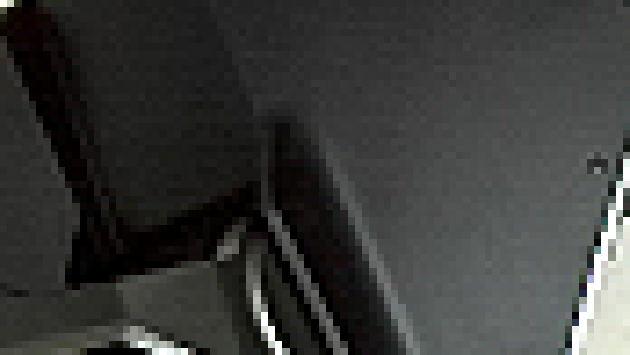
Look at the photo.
How far away from the viewer does point (409, 220) sit? (Unit: cm) Tell me briefly.
In this image, the depth of point (409, 220) is roughly 42.9 cm.

Could you estimate how far point (488, 170) is from the camera? (Unit: cm) Tell me briefly.
The distance between the lens and point (488, 170) is 41.1 cm.

Depth comparison between point (467, 286) and point (25, 278): which is farther? Tell me briefly.
Of point (467, 286) and point (25, 278), the more remote from the camera is point (25, 278).

What's the camera's distance to point (488, 344)? (Unit: cm) Tell me briefly.
The estimated depth of point (488, 344) from the camera is 42.4 cm.

